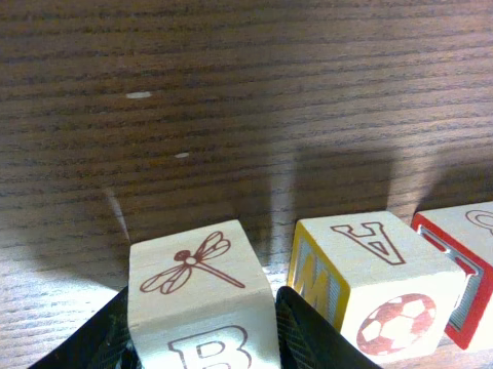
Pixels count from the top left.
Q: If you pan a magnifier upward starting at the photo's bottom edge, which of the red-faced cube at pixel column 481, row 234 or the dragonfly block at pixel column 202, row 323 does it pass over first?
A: the dragonfly block
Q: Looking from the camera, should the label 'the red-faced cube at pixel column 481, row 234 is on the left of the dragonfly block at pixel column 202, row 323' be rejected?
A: yes
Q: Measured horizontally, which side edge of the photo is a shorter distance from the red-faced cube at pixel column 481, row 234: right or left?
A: right
